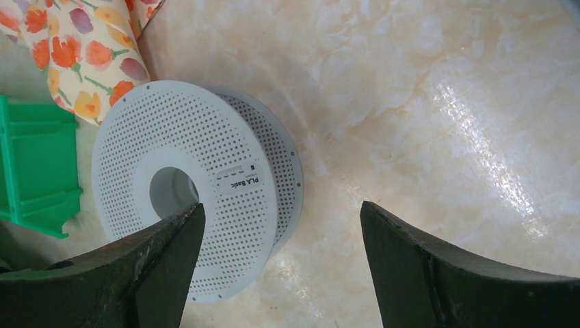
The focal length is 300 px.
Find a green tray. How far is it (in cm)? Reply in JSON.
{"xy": [39, 179], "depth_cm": 33.8}
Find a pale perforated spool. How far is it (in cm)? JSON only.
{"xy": [172, 126], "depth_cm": 24.6}
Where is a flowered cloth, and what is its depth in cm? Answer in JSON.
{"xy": [79, 34], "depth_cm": 28.1}
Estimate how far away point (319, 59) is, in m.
0.261
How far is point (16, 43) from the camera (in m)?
0.393
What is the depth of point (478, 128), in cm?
22.7
